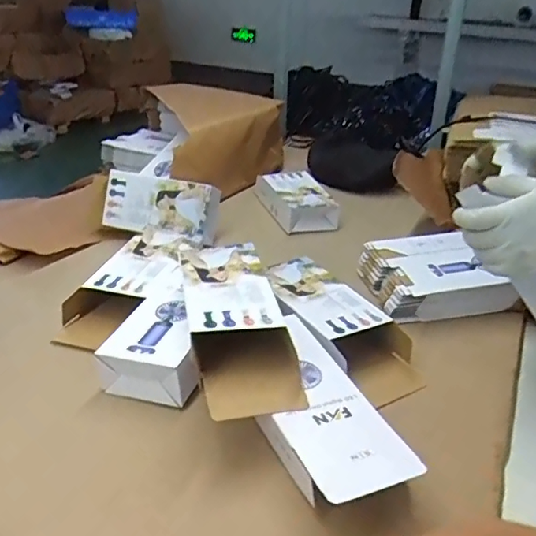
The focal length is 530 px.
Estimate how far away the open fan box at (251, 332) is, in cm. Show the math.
Edge pixels: (220, 247), (256, 416)
Actual size ≈ 18.9 cm
Size in pixels = √((256 - 220)² + (416 - 247)²) = 173 px
Depth = focal length × actual size / size in pixels = 530 × 18.9 / 173 = 57.9 cm
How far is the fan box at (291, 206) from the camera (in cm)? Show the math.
Edge pixels: (260, 203), (336, 203)
Actual size ≈ 15.2 cm
Size in pixels = 336 - 260 = 76 px
Depth = focal length × actual size / size in pixels = 530 × 15.2 / 76 = 106.0 cm
